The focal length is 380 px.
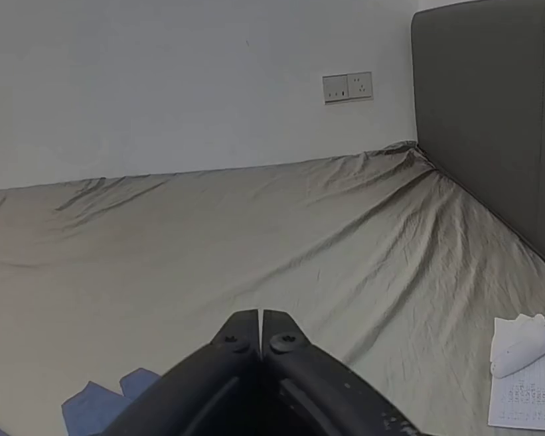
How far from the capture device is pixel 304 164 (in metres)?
1.340

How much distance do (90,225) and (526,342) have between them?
1083mm

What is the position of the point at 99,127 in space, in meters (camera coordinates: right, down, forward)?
(-0.673, -0.332, 1.333)

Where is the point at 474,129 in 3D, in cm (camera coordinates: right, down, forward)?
(50.5, -20.4, 83.1)

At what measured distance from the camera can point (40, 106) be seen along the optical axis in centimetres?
129.4

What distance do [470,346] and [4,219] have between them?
1.407 metres

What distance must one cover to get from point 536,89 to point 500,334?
42.5cm

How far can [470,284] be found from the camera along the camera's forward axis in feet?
2.070

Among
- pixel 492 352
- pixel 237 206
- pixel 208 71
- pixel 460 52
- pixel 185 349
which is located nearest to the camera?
pixel 492 352

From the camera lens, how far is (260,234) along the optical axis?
91.0cm

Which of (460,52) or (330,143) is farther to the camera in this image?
(330,143)

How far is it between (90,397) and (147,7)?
121.5cm

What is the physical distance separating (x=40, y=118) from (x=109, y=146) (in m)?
0.338

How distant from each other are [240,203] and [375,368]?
0.677 metres

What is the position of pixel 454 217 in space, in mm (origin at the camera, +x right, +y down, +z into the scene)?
(438, 11, 849)

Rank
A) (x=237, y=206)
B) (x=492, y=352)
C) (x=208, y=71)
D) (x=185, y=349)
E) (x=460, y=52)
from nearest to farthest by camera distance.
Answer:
(x=492, y=352) < (x=185, y=349) < (x=460, y=52) < (x=237, y=206) < (x=208, y=71)

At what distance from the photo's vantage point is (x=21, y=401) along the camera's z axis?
18.61 inches

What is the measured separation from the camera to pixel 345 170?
123.1 centimetres

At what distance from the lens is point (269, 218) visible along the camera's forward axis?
0.986m

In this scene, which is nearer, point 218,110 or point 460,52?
point 460,52

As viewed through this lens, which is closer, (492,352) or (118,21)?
(492,352)

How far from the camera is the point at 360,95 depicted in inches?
50.21

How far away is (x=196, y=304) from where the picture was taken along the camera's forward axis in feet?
2.274
